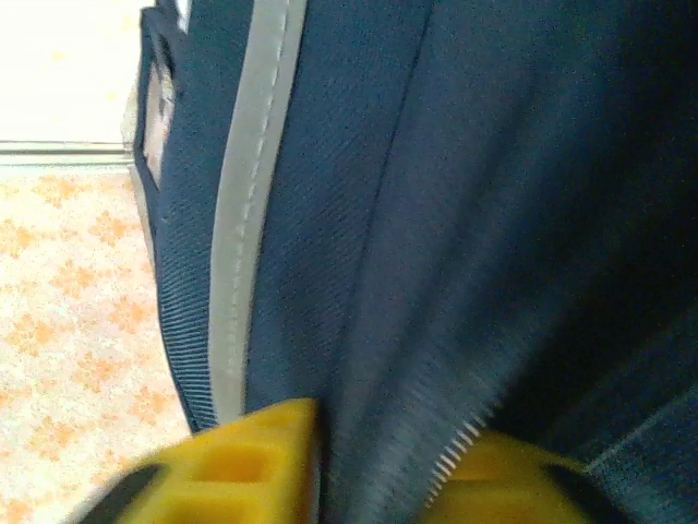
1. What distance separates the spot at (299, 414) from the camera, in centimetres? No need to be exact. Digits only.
8
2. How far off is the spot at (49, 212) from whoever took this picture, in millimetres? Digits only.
635
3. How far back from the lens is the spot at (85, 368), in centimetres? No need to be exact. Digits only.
61
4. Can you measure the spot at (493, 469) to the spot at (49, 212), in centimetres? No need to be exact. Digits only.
75
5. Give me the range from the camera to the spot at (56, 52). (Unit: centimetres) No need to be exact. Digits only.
48
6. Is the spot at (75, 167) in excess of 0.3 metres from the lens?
yes
